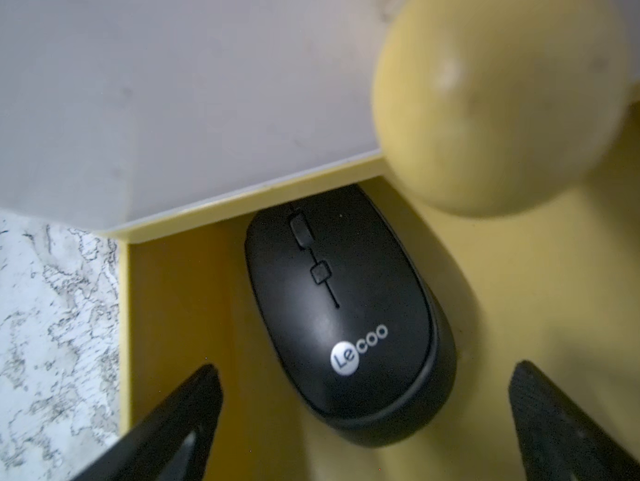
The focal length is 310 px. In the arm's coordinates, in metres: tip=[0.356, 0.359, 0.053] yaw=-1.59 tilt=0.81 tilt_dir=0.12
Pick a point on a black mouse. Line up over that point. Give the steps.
Black mouse: at (359, 331)
Spot straight below the gripper: (362, 386)
Offset right in the image: about 0.000 m
Offset up in the image: about 0.016 m
Image right, in the arm's axes = (cos(yaw), sin(yaw)) = (cos(-1.59), sin(-1.59)) = (-0.019, -1.000)
Image up, in the arm's axes = (-sin(yaw), cos(yaw)) = (1.000, -0.019)
Move = offset right * image right + offset up * image up = 0.000 * (-0.019, -1.000) + 0.016 * (1.000, -0.019) = (0.016, 0.000) m
Target = tip + move = (0.356, 0.359) + (0.016, 0.000) = (0.372, 0.359) m
Length of the move = sqrt(0.016^2 + 0.000^2) = 0.016 m
Lined up to begin with (within 0.02 m)? 0.016 < 0.02, so yes
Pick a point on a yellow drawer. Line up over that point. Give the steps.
Yellow drawer: at (582, 284)
Spot straight below the gripper: (362, 386)
Offset right in the image: about 0.084 m
Offset up in the image: about 0.033 m
Image right, in the arm's axes = (cos(yaw), sin(yaw)) = (cos(-1.59), sin(-1.59)) = (-0.019, -1.000)
Image up, in the arm's axes = (-sin(yaw), cos(yaw)) = (1.000, -0.019)
Move = offset right * image right + offset up * image up = 0.084 * (-0.019, -1.000) + 0.033 * (1.000, -0.019) = (0.031, -0.085) m
Target = tip + move = (0.356, 0.359) + (0.031, -0.085) = (0.387, 0.274) m
Length of the move = sqrt(0.031^2 + (-0.085)^2) = 0.090 m
Lined up to begin with (within 0.02 m)? 0.090 >= 0.02, so no
